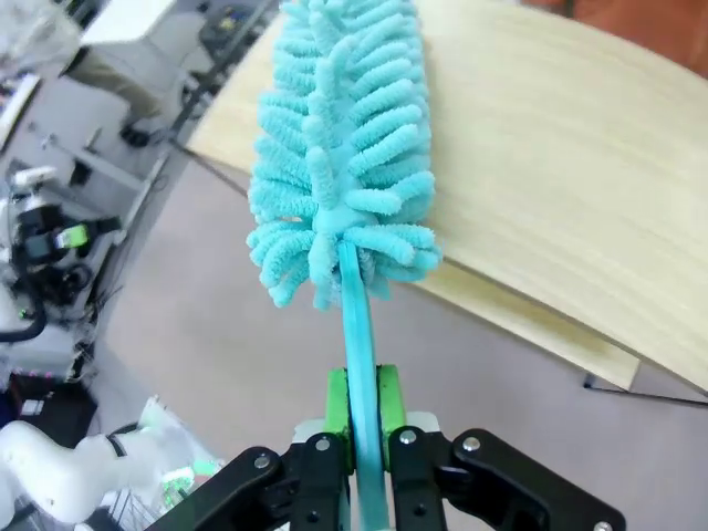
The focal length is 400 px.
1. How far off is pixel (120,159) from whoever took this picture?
230 cm
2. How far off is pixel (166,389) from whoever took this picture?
65 cm
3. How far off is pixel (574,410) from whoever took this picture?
44 cm
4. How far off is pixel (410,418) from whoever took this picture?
13 cm
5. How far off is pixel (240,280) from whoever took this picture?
65 cm
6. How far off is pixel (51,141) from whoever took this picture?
134 cm
